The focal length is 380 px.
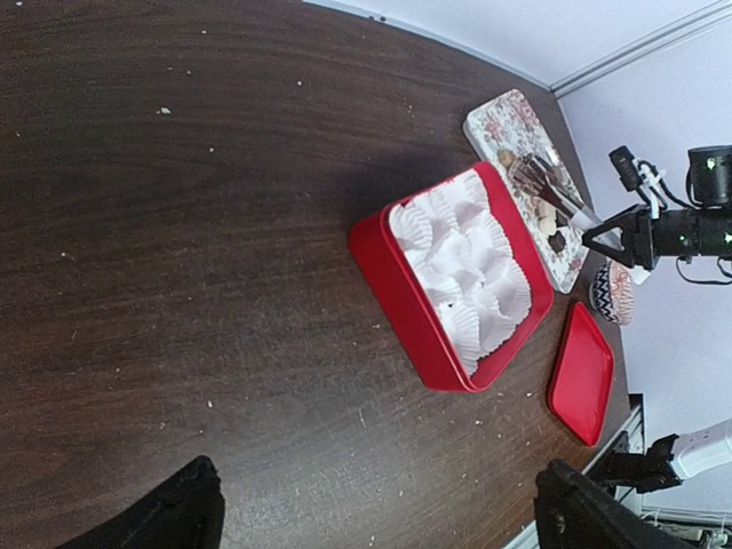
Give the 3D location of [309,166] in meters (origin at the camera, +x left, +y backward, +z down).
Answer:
(0.060, -0.334, -0.108)

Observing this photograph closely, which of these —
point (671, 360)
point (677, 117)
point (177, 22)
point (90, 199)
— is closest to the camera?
point (90, 199)

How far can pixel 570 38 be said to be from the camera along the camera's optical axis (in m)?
0.552

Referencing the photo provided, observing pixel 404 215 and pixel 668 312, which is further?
pixel 668 312

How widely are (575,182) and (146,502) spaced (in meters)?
0.774

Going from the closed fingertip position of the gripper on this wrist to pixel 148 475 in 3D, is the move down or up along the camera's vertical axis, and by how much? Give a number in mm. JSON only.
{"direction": "down", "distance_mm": 80}

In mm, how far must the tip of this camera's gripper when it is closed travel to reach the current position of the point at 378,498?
260

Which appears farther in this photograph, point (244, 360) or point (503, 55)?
point (503, 55)

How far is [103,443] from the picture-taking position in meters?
0.203

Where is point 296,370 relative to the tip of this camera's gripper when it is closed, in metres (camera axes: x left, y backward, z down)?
(0.064, -0.203, 0.014)

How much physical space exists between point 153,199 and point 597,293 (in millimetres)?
620

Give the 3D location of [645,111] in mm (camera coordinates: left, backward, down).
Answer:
(-548, -596, -354)

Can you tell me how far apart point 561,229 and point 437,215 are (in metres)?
0.308

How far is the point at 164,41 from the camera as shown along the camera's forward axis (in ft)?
0.879

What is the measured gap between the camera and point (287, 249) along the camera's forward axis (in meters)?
0.310

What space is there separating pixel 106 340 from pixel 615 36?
0.892 metres

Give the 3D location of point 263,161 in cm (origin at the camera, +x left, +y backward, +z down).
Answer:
(9.6, -30.9, -10.6)

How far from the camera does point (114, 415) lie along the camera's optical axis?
212 millimetres

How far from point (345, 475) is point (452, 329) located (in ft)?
0.547

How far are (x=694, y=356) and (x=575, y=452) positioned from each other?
362 mm

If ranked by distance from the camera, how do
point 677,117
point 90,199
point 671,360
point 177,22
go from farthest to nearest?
point 671,360 → point 677,117 → point 177,22 → point 90,199

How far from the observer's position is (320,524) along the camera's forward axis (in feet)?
0.915

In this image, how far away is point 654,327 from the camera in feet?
2.140

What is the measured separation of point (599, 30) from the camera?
0.525 m

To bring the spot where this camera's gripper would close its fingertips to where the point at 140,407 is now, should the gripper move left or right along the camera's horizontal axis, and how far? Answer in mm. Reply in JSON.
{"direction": "left", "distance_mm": 164}

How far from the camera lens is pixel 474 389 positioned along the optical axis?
0.321 meters

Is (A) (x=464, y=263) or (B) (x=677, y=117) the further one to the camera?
(B) (x=677, y=117)
